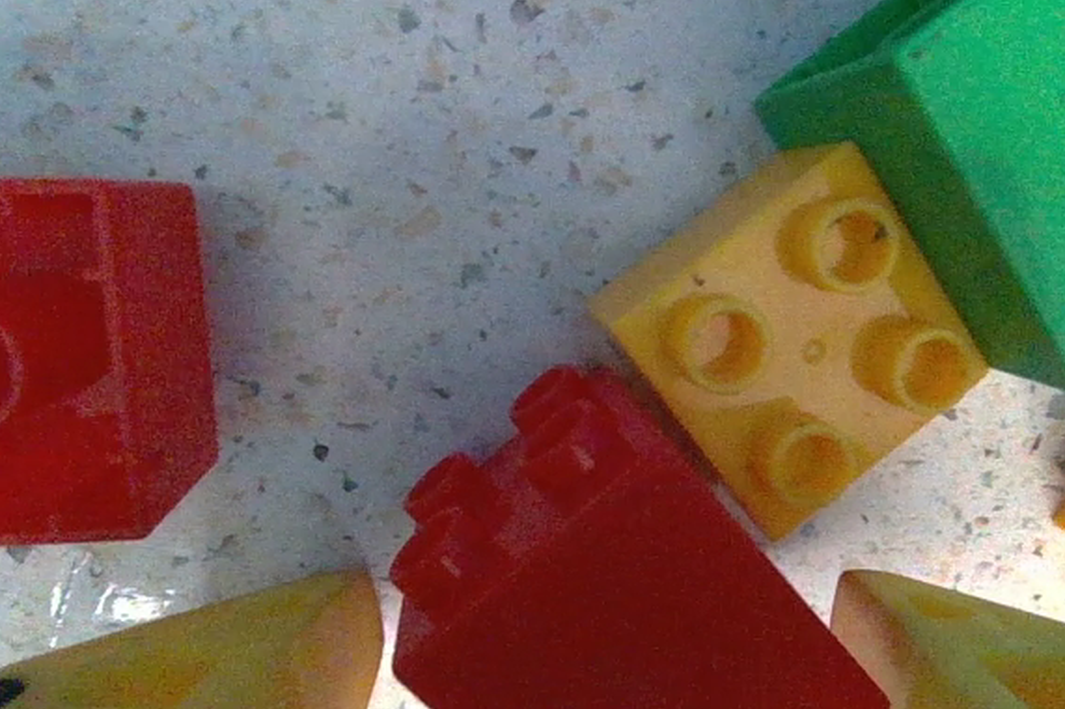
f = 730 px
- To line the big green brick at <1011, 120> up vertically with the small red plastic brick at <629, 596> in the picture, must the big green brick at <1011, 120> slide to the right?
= no
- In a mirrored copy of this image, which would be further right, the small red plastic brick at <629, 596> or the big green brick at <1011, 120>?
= the small red plastic brick
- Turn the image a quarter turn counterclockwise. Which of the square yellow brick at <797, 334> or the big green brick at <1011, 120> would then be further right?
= the square yellow brick
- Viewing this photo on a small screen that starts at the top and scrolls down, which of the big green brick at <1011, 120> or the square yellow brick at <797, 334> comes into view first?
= the big green brick
